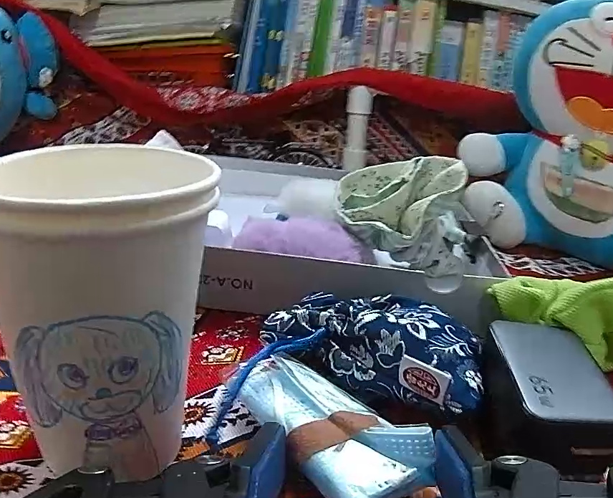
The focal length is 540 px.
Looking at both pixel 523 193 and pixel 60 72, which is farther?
pixel 60 72

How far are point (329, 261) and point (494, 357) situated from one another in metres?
0.091

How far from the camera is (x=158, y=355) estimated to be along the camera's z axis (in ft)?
0.472

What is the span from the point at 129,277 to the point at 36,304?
0.026 m

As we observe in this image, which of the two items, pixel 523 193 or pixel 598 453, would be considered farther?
pixel 523 193

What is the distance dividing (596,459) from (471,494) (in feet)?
0.295

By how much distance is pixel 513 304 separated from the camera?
22.8cm

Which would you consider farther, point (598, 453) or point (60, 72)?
point (60, 72)

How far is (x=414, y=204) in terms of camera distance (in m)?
0.285

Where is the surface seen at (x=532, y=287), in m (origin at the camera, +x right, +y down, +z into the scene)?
(0.103, 0.016, 0.230)

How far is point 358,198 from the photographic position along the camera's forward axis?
30.1 centimetres

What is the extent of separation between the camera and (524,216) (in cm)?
42.4

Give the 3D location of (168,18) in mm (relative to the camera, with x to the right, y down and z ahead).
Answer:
(-153, -252, 532)

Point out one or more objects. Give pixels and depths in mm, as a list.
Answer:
- light-blue face mask [329,429]: 155 mm

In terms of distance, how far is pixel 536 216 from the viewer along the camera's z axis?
424 millimetres

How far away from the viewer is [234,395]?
185 millimetres

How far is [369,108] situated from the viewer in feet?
1.751

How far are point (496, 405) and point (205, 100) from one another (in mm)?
453
